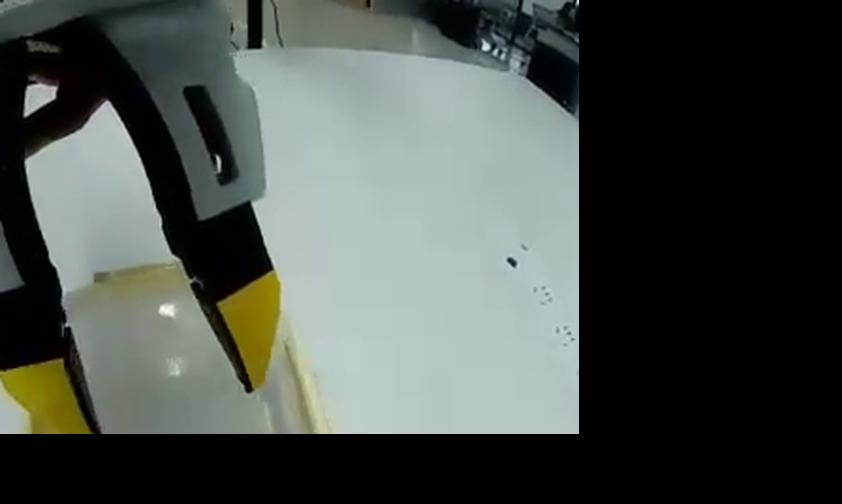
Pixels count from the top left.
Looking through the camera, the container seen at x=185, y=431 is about 19.1 cm away.
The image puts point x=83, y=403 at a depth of 9.6 cm.
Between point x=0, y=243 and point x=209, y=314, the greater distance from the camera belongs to point x=209, y=314.
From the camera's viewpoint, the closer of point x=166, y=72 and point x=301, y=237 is point x=166, y=72.
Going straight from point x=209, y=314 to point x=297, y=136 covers 33.3 cm.
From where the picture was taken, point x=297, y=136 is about 42.6 cm away.
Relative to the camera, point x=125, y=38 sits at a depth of 8.2 cm.
